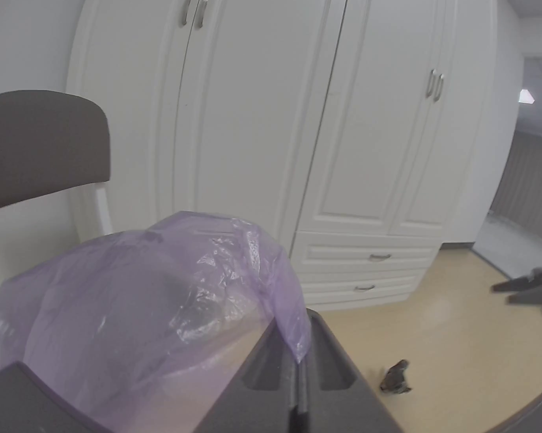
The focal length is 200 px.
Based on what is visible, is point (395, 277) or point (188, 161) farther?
point (395, 277)

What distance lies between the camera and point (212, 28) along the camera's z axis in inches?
15.69

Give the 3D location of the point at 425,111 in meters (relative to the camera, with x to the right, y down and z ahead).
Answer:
(0.534, -0.370, 0.537)

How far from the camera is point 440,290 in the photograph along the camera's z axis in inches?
42.83

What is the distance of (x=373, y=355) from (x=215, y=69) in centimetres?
114.9

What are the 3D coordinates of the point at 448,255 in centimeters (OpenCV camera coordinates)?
(177.5, 41.8, 158.4)

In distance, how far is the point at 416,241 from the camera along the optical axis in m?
0.786

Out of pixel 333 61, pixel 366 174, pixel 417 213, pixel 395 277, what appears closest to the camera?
pixel 333 61

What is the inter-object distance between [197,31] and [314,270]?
2.845ft

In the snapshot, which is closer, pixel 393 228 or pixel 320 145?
pixel 320 145

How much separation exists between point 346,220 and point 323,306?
0.458 metres

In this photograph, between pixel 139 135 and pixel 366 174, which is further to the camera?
pixel 366 174

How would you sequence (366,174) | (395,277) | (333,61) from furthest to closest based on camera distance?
(395,277), (366,174), (333,61)

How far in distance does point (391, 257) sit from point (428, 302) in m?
0.588

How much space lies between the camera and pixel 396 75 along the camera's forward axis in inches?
18.90

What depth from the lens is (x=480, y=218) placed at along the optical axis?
62.72 inches

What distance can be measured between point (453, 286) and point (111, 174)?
6.722 feet

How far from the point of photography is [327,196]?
25.41 inches

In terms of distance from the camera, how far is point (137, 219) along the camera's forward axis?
0.608 meters

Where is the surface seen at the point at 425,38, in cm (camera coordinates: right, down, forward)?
(50.2, -60.7, 41.5)

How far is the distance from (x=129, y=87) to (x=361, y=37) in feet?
2.206

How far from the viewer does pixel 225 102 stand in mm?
492

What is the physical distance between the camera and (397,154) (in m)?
0.603
